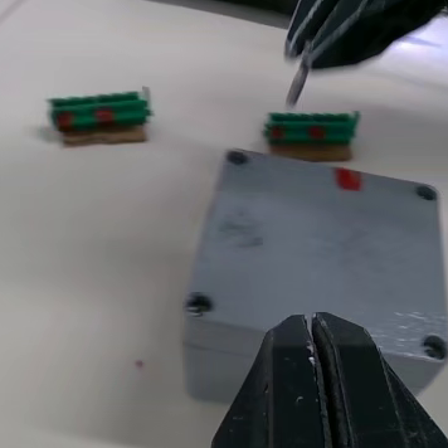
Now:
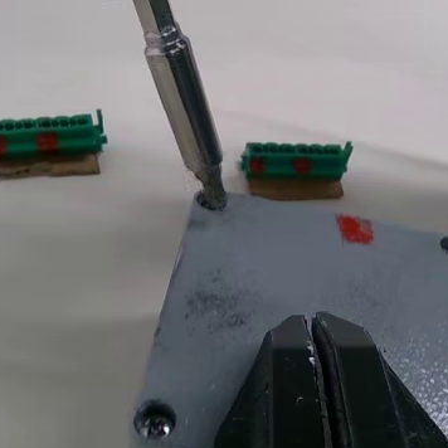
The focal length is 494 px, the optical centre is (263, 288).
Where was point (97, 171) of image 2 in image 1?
[144, 139]
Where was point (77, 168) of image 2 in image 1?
[128, 136]
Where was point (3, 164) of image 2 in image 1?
[70, 134]
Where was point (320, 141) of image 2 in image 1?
[332, 110]
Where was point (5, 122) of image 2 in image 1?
[71, 99]
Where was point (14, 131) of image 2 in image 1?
[78, 106]
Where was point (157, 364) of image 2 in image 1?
[196, 271]
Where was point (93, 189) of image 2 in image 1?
[142, 153]
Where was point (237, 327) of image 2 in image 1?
[252, 250]
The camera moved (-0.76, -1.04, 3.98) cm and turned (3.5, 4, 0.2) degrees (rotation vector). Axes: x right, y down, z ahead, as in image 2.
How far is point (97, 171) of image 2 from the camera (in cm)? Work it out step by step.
Match in image 1: (144, 139)
Lens distortion: small
Corrected for the turn = (144, 139) rotated by (-3.5, -4, -0.2) degrees = (109, 169)
Disparity in x = 109 − 97 = 12 px
Pixels from centre = 109 − 263 = -154 px
Depth = (focal length × move right − pixels from centre × move ahead) ÷ disparity = (494 × (-0.76) − (-154) × 3.98) ÷ 12 = (-375.44 − (-612.92)) ÷ 12 = 237.48 ÷ 12 = 19.8 cm
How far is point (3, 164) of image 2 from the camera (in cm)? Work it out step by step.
Match in image 1: (70, 134)
Lens distortion: small
Corrected for the turn = (70, 134) rotated by (-3.5, -4, -0.2) degrees = (32, 163)
Disparity in x = 32 − 3 = 29 px
Pixels from centre = 32 − 263 = -231 px
Depth = (focal length × move right − pixels from centre × move ahead) ÷ disparity = (494 × (-0.76) − (-231) × 3.98) ÷ 29 = (-375.44 − (-919.38)) ÷ 29 = 543.94 ÷ 29 = 18.8 cm
